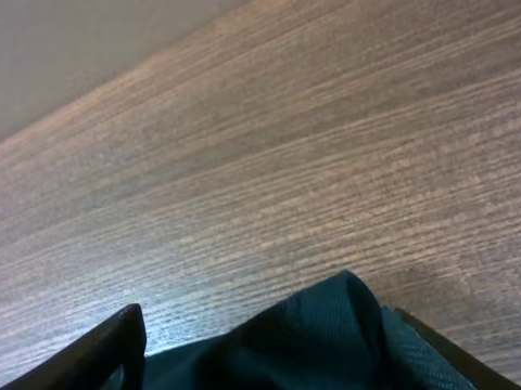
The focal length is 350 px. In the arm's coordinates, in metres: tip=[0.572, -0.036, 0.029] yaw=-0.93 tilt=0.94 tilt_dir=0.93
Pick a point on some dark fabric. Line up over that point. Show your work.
Dark fabric: at (328, 341)
Where the gripper would land: (276, 325)
Offset right in the picture ≈ 0.015 m
Offset up in the picture ≈ -0.005 m
Picture right, in the arm's axes = (cos(yaw), sin(yaw)) = (cos(-0.93), sin(-0.93)) = (0.598, -0.802)
Picture up, in the arm's axes = (-sin(yaw), cos(yaw)) = (0.802, 0.598)
Move = offset right · picture right + offset up · picture up = 0.015 · (0.598, -0.802) + (-0.005) · (0.802, 0.598) = (0.005, -0.015) m
Target = tip + move = (0.572, -0.036) + (0.005, -0.015) = (0.577, -0.051) m
Distance to move = √(0.005² + (-0.015)²) = 0.016 m
Lined up before the move (within 0.02 m)? 0.016 < 0.02, so yes
